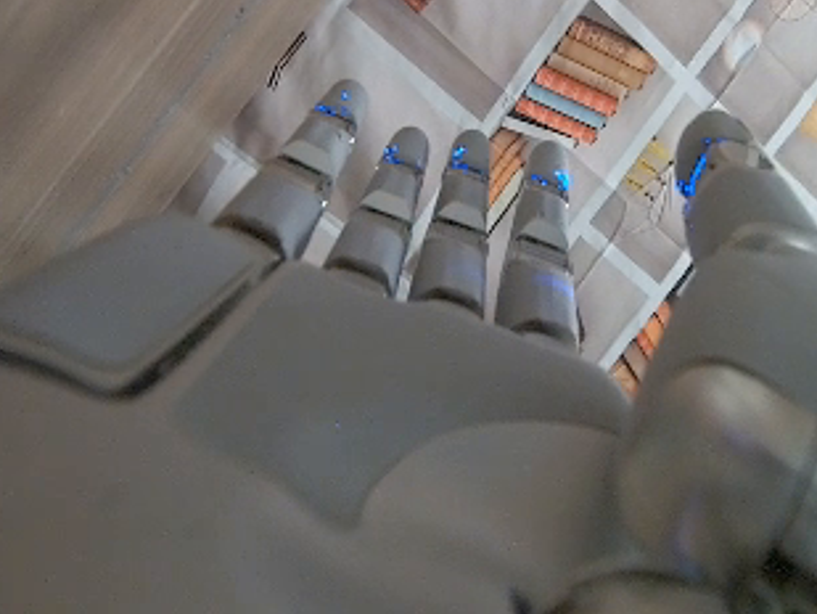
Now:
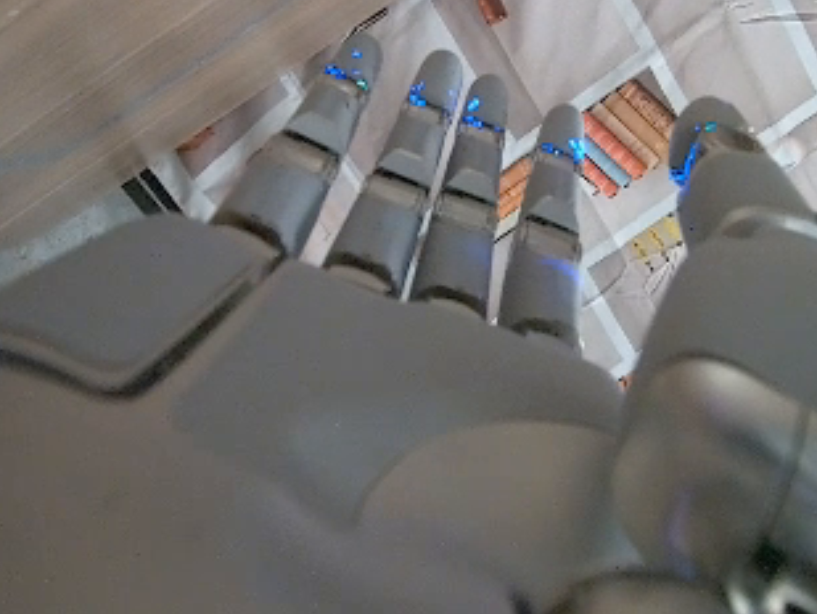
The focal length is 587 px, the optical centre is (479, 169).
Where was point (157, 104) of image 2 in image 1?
[89, 232]
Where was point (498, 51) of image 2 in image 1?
[434, 35]
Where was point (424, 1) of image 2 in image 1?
[341, 11]
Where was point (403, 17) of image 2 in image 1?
[324, 34]
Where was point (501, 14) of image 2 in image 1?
out of view
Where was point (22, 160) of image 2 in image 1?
out of view
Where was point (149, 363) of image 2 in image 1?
on the gripper
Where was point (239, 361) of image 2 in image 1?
on the gripper
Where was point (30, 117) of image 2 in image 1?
out of view
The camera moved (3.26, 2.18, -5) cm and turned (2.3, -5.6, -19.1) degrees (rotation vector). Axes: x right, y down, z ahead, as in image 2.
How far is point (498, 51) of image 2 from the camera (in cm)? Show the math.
Match in image 1: (434, 35)
Lens distortion: small, but non-square pixels can throw off triangulation
Estimated depth ≈ 68.9 cm
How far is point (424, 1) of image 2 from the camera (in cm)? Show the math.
Match in image 1: (341, 11)
Lens distortion: small, but non-square pixels can throw off triangulation
Estimated depth ≈ 68.0 cm
